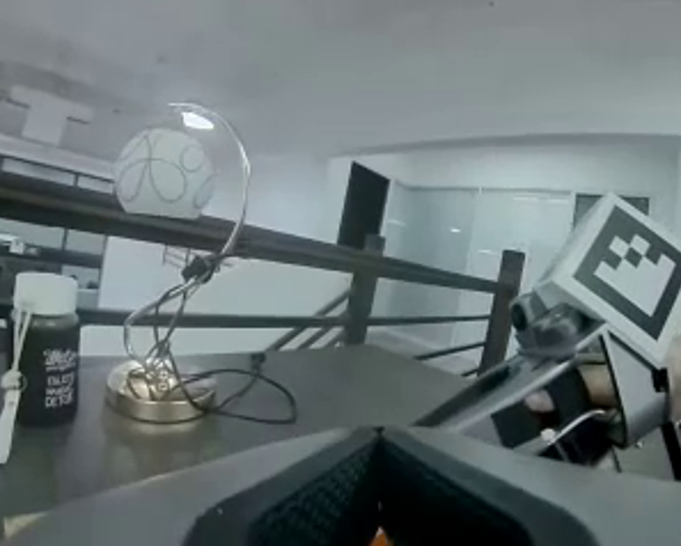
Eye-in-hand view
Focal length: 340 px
Operator: Tell me how far into the scene the point at <223, 69> sits, measured from the camera. I need it in meters. Answer in JSON.
Robot: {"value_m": 4.10}
Operator: Report the depth value at the point at <395, 177>. I need it in meters. Answer in JSON.
Robot: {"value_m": 5.09}
Operator: Quick one: depth of the point at <60, 209>? I need it in meters. Answer in JSON.
Robot: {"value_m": 0.52}
Operator: I'd like the distance from the camera to the point at <340, 108>. I need it in meters. Answer in JSON.
Robot: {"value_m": 3.59}
